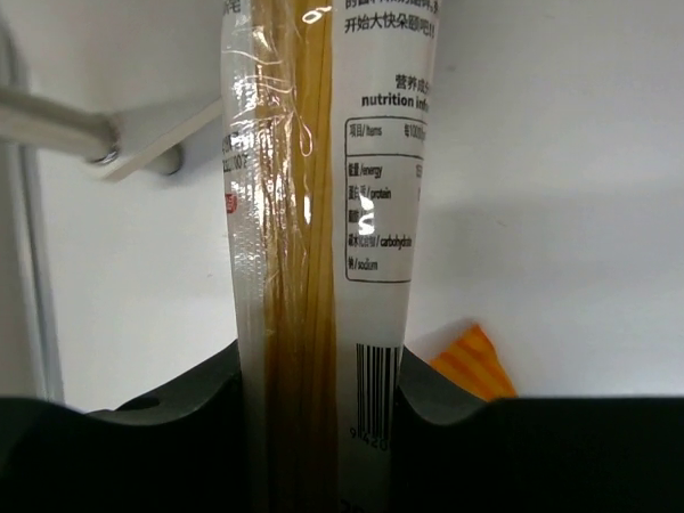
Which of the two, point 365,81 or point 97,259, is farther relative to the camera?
point 97,259

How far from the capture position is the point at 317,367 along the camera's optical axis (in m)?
0.08

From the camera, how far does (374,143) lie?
0.07 meters

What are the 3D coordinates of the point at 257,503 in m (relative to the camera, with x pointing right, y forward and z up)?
(-0.018, 0.093, -0.052)

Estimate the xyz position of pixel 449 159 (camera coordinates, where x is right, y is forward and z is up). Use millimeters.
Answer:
(68, 284, 61)

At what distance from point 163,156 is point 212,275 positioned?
8.7 cm

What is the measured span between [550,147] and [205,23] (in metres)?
0.21

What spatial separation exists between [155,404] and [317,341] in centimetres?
2.8

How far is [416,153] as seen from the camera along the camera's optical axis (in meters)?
0.07

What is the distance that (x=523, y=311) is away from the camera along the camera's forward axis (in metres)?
0.28

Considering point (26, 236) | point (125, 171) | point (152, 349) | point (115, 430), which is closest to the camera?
point (115, 430)

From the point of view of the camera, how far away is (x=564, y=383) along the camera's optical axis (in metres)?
0.28

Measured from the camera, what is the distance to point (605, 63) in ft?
0.87

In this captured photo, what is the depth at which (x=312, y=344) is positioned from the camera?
0.256 feet

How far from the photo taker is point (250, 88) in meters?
0.08

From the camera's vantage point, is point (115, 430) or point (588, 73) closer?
point (115, 430)

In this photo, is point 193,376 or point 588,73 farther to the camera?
point 588,73

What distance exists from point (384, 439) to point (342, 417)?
0.043 feet

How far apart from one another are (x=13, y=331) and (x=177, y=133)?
0.25 metres

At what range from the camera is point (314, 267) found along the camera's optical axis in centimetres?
7.7

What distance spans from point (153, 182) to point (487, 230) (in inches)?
9.26

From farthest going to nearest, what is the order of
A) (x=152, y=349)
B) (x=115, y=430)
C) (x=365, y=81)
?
(x=152, y=349)
(x=365, y=81)
(x=115, y=430)

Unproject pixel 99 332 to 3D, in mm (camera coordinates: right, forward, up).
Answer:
(-185, 339, -58)
